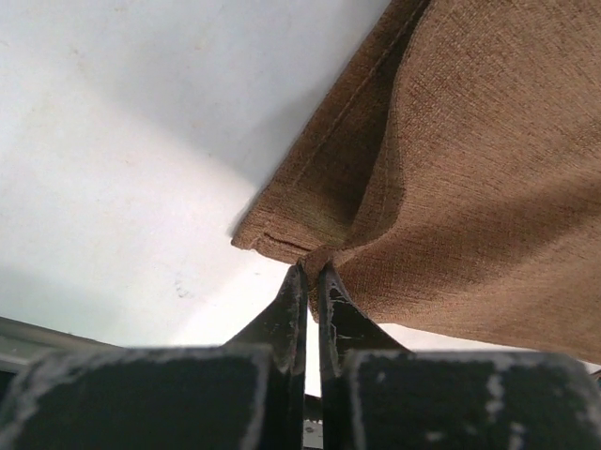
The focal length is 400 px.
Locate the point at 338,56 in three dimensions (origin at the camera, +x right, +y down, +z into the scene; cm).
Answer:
(1.2, -5.2, 12.3)

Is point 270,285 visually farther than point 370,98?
Yes

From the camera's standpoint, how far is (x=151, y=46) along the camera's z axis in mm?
109

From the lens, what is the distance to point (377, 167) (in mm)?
148

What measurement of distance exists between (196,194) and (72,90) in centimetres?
4.9

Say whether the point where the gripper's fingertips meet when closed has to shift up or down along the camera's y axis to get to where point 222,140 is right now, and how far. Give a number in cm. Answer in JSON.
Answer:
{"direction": "up", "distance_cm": 4.6}

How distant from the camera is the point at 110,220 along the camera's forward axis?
0.144m

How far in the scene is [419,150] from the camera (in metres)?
0.147

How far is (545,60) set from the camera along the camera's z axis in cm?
13.7

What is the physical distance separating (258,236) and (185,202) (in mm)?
32

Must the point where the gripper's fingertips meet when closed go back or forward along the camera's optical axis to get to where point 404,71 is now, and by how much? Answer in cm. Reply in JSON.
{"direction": "back", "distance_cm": 2.3}

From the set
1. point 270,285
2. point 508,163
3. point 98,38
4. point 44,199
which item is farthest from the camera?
point 270,285

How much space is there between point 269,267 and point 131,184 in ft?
0.227

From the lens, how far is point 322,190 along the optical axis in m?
0.152

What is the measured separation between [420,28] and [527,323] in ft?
0.708

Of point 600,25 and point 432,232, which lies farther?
point 432,232

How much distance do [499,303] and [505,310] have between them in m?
0.013

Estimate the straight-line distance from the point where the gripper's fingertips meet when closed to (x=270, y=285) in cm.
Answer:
4.6

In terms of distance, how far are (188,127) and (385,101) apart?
2.54 inches

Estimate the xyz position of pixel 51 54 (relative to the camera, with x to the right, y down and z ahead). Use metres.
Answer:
(-0.063, -0.043, 0.105)

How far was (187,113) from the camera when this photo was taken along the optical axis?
124mm

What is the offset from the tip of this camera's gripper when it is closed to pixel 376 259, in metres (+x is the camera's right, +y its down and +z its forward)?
(0.027, -0.003, 0.029)

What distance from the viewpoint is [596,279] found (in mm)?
247

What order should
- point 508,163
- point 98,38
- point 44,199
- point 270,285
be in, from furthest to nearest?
point 270,285 > point 508,163 > point 44,199 > point 98,38

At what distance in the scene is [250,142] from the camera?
0.136 m

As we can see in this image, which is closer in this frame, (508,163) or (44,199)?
(44,199)

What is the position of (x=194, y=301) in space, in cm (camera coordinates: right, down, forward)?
(-4.7, 3.5, 18.5)
